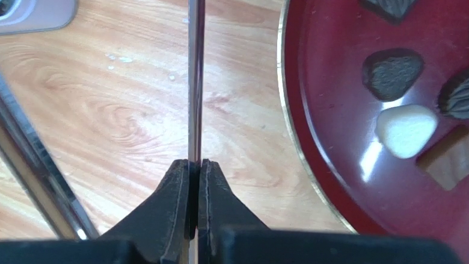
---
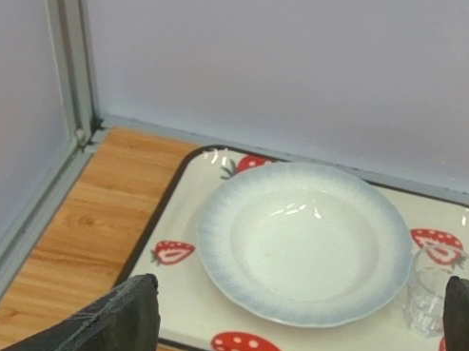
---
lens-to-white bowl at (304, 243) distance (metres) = 0.624
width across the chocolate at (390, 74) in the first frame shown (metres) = 0.028
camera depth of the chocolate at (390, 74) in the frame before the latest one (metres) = 0.219
